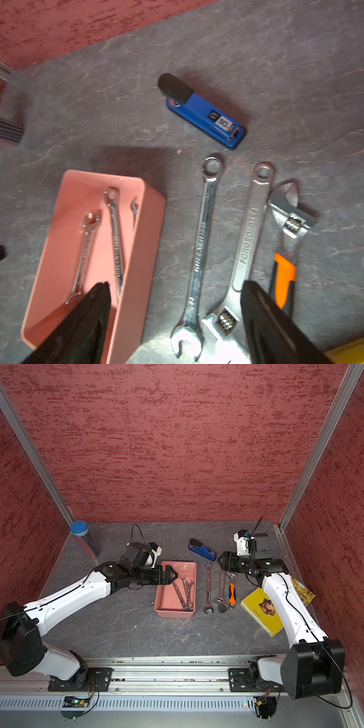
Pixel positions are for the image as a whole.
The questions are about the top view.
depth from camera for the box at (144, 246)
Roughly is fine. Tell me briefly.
From the viewpoint of this photo, the box at (144, 246) is 0.27 meters away.
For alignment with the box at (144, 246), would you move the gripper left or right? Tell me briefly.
In the photo, the box at (144, 246) is found to the left of the gripper.
